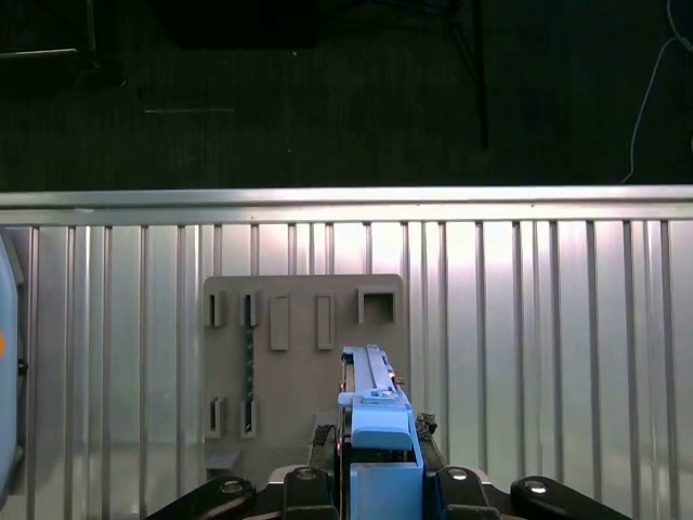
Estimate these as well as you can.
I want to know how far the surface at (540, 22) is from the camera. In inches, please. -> 50.2
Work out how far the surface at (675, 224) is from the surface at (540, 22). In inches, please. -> 43.1
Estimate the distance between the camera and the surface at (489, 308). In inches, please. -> 17.8
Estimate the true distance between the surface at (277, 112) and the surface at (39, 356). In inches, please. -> 39.1
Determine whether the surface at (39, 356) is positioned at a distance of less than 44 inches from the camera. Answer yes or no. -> yes
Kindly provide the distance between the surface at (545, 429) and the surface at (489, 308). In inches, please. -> 5.5
